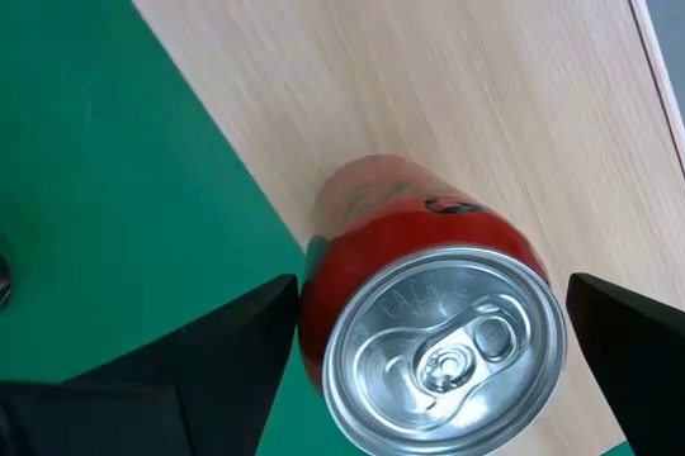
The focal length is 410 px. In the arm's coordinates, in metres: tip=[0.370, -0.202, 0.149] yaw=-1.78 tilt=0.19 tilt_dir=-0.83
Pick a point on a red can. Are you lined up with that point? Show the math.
Red can: pixel (431, 336)
Where the gripper would land: (443, 295)
Gap right in the image ≈ -0.007 m
Gap up in the image ≈ -0.002 m
Image right, in the arm's axes = (cos(yaw), sin(yaw)) = (cos(-1.78), sin(-1.78)) = (-0.208, -0.978)
Image up, in the arm's axes = (-sin(yaw), cos(yaw)) = (0.978, -0.208)
Move = gap right · image right + gap up · image up = -0.007 · (-0.208, -0.978) + (-0.002) · (0.978, -0.208) = (0.000, 0.007) m
New position = tip + move = (0.370, -0.202) + (0.000, 0.007) = (0.370, -0.195) m
Length of the move = √(0.000² + 0.007²) = 0.007 m
Lined up (within 0.02 m)? 0.007 < 0.02, so yes
